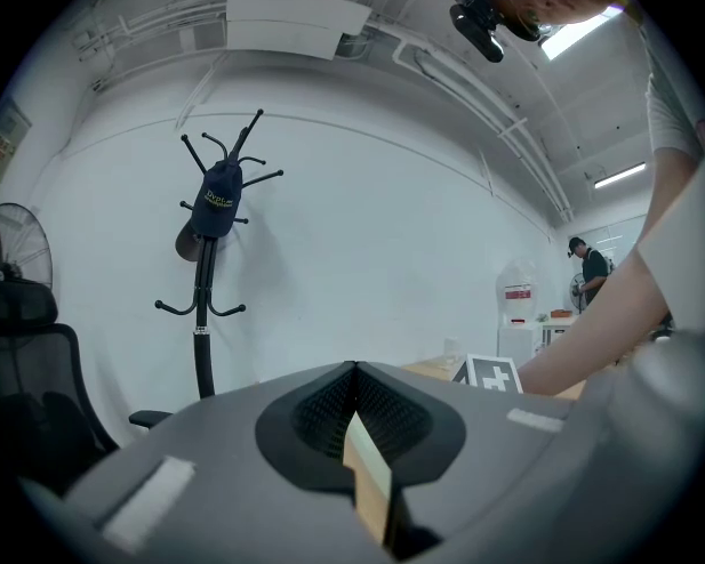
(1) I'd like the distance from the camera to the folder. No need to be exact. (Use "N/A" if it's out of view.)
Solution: N/A
(2) Distance of the coat stand from the lens? No need to be exact. (Use "N/A" if it's out of view.)
Solution: Around 40 cm
(3) what's the real distance point x=218, y=274 to point x=333, y=304
No need to be exact.
Solution: Around 48 cm
